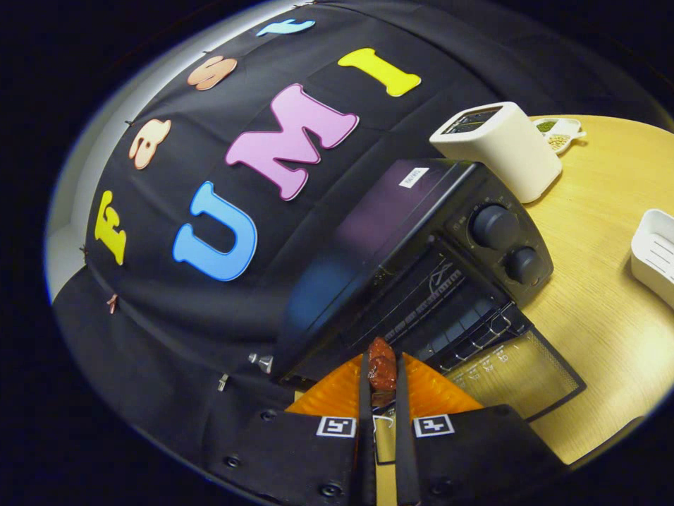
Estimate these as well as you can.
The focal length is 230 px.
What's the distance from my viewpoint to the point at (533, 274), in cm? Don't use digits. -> Fourteen centimetres.
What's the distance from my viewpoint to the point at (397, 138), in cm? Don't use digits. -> Sixty centimetres.
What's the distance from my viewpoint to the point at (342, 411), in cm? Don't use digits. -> Eight centimetres.
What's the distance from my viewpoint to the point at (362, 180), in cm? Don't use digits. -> Sixty-four centimetres.
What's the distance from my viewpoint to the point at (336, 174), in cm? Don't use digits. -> Sixty-four centimetres.
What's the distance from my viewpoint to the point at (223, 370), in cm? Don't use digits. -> Seventy centimetres.
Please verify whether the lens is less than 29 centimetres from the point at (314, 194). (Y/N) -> N.
